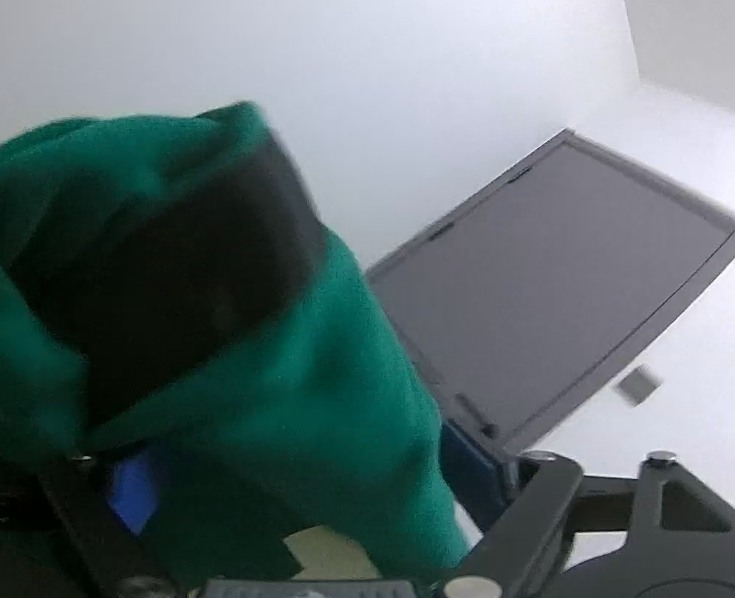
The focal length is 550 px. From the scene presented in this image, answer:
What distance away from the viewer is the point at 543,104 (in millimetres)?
2011

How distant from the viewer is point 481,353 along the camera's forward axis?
1.621 m

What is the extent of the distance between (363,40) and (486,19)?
0.476 meters

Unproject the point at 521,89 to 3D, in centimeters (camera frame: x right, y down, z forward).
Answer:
(59.5, -78.7, 193.6)

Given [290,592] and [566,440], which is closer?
[290,592]

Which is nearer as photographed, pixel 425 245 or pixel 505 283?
pixel 505 283

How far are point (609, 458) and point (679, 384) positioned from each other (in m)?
0.282

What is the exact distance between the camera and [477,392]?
1540 millimetres

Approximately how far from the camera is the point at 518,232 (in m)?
1.889

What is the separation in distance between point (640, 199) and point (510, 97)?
612 mm

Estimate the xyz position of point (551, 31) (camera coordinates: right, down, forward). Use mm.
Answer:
(719, -1007, 1841)

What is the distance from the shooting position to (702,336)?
1342 mm

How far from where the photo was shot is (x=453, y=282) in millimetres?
1860

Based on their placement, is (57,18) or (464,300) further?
(464,300)

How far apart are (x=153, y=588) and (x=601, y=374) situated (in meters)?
1.519

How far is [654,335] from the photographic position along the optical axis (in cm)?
141.2

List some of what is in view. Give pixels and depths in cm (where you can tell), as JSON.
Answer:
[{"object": "dark flat panel", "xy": [572, 271], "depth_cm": 167.9}, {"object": "green garment", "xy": [325, 389]}]

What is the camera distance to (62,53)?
1.229 metres
